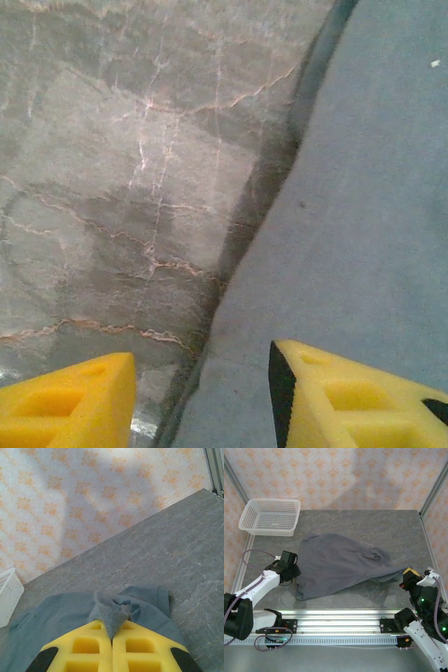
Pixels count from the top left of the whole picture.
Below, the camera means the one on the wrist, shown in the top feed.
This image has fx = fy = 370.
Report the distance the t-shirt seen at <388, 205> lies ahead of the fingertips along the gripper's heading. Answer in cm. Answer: Something like 7.2 cm.
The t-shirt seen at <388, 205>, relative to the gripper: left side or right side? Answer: Right, as far as I can tell.
